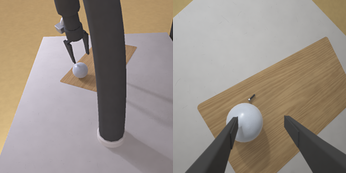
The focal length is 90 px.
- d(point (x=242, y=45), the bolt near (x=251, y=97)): 4.9 in
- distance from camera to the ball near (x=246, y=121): 5.5 in
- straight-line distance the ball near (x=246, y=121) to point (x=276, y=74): 5.6 in
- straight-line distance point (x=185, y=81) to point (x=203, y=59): 2.2 in
